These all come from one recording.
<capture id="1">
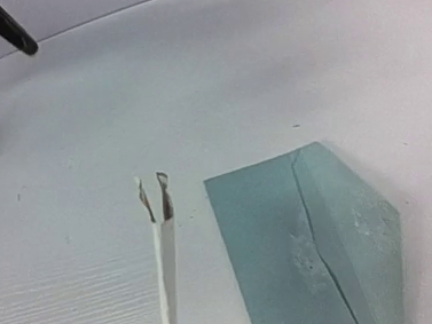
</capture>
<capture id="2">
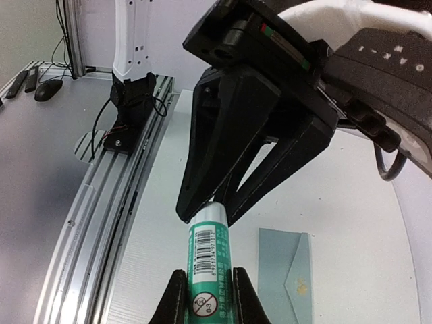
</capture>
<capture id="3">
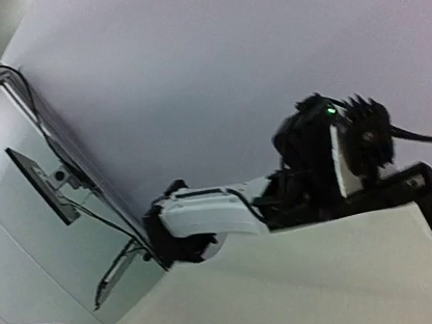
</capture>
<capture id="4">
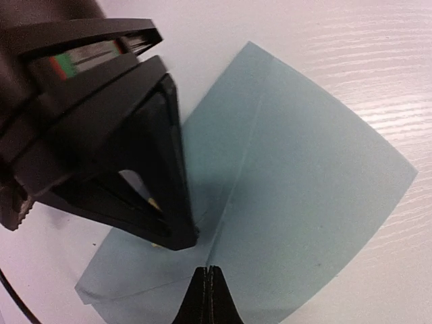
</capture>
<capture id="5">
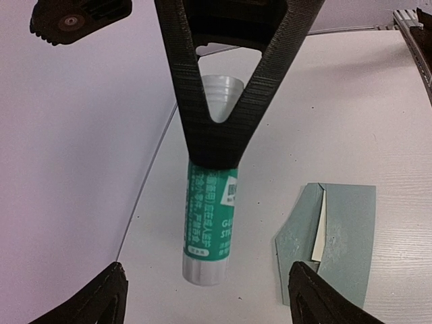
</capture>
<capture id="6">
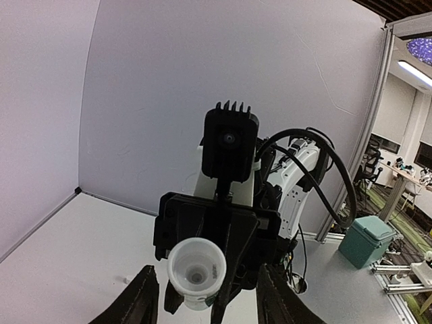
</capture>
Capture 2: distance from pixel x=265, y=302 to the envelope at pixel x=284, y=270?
About 7.1 cm
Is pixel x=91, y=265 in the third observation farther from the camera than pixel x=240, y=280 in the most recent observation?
Yep
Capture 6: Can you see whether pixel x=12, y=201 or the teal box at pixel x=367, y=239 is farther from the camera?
The teal box at pixel x=367, y=239
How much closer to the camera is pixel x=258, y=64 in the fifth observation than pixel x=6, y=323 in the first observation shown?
28.8 cm
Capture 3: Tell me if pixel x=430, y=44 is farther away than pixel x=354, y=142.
Yep
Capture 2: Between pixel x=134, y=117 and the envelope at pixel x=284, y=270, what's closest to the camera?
The envelope at pixel x=284, y=270
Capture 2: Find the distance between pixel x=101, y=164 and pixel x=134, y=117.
About 12.9 cm
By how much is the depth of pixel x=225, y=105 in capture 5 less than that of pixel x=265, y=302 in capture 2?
26.2 cm
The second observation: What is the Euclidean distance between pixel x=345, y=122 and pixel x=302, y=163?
About 4.0 cm
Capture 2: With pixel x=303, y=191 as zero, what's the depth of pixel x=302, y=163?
About -39.7 cm
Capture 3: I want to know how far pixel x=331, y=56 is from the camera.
About 56.3 cm
